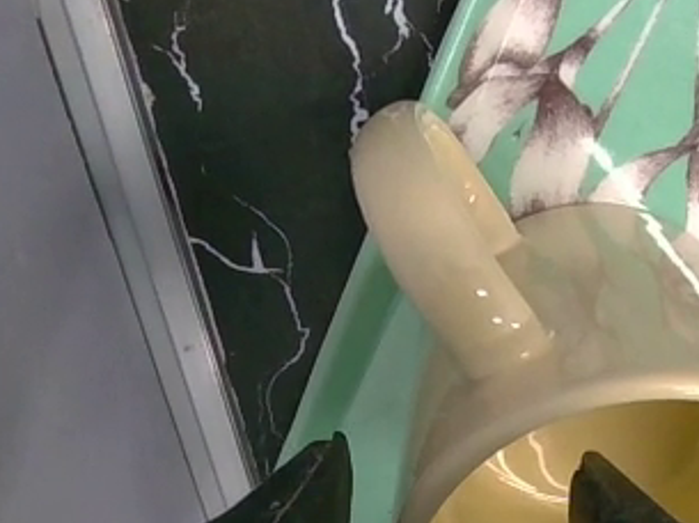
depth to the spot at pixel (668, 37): 0.19 m
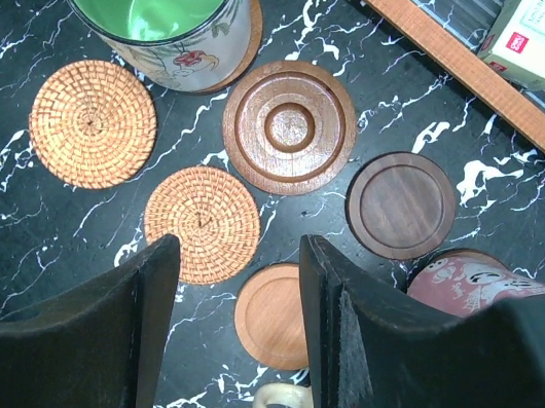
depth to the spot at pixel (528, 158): 0.34 m
